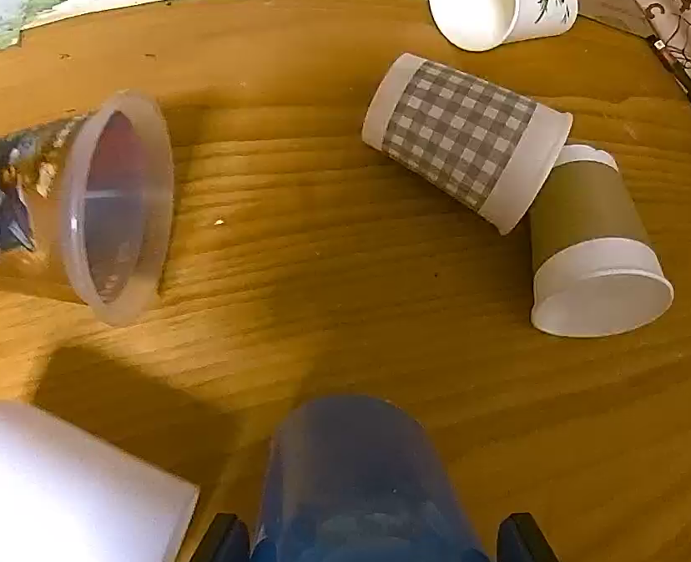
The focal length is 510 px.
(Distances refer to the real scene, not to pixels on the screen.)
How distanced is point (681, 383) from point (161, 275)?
29.6 cm

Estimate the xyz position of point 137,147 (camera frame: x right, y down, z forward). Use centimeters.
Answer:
(-8.0, -5.5, 18.6)

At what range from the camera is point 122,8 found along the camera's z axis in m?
0.27

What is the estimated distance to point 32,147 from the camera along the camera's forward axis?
0.15m

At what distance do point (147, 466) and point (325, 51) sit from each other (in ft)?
0.80

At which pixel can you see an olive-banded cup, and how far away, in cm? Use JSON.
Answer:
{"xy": [594, 244], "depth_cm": 20.3}

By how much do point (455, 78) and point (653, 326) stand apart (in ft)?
0.61

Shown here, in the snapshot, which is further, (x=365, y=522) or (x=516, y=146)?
(x=516, y=146)

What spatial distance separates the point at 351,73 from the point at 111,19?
0.509 feet

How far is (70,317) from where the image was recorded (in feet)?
0.68

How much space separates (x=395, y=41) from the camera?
0.30 m

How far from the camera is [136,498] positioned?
0.14 m

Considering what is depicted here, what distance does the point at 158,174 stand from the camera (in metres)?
0.20

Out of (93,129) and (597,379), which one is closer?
(93,129)

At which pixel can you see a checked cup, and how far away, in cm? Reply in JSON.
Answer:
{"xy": [461, 139], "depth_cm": 21.6}

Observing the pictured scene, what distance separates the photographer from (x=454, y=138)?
21.7 centimetres

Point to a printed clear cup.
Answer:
(52, 210)

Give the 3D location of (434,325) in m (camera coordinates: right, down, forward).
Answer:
(0.042, 0.020, 0.238)

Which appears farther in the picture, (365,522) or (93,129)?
(93,129)

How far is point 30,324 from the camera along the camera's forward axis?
0.20 m
